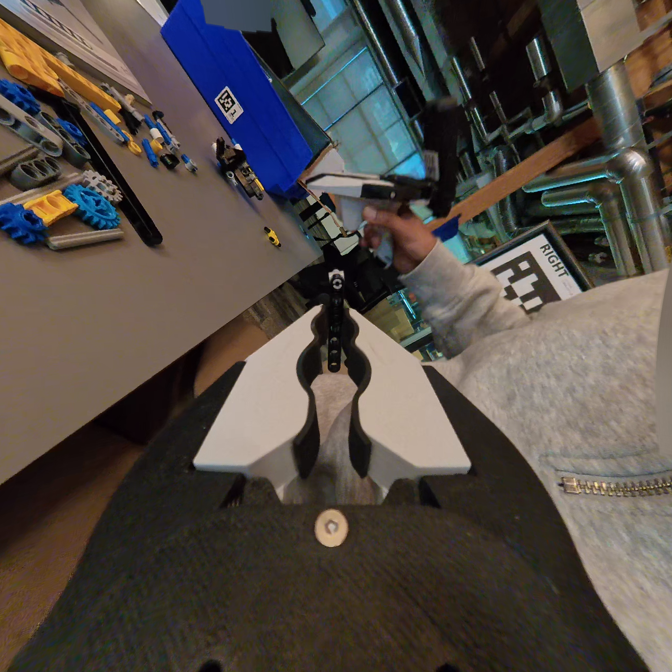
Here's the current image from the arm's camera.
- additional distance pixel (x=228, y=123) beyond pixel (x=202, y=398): 38.5 cm.
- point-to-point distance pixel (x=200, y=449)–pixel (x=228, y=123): 56.7 cm.
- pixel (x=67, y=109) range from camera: 15.1 cm.
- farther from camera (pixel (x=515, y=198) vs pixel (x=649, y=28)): Pixel (x=515, y=198).
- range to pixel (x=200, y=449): 6.8 cm.
